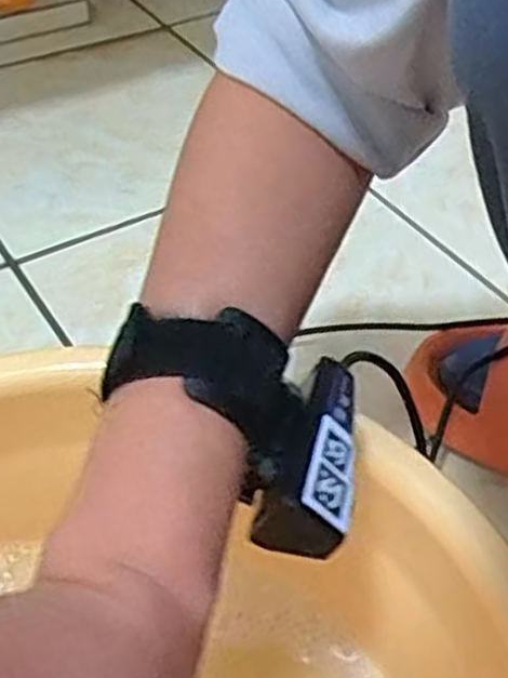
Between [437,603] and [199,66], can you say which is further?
[199,66]

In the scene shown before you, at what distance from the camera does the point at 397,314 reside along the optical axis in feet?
2.168

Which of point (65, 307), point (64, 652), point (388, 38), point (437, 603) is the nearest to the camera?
point (64, 652)

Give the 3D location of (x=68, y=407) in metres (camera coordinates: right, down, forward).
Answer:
(-0.091, 0.033, 0.431)

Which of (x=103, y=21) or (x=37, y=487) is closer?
(x=37, y=487)

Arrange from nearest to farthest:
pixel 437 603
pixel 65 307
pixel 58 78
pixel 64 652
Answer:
pixel 64 652, pixel 437 603, pixel 65 307, pixel 58 78

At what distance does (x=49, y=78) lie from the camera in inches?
36.34

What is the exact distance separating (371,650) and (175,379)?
220 millimetres

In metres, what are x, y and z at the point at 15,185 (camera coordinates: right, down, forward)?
(-0.209, -0.135, 0.752)

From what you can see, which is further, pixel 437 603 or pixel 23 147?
pixel 23 147

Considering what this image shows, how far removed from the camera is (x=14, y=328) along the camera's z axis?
635 mm

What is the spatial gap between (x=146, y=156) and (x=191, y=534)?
580 millimetres

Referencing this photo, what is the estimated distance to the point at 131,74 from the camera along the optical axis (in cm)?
92.9

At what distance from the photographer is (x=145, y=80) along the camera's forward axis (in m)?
0.917

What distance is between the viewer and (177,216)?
30.7cm

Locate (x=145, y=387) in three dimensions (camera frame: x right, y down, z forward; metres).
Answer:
(-0.035, 0.015, 0.279)

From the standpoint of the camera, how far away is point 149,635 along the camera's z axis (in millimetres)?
231

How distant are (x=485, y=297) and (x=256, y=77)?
1.330ft

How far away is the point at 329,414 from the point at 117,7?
86.5cm

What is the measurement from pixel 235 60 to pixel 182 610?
192mm

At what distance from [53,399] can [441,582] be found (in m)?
0.201

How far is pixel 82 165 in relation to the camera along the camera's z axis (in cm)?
77.7

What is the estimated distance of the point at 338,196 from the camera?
0.324 m
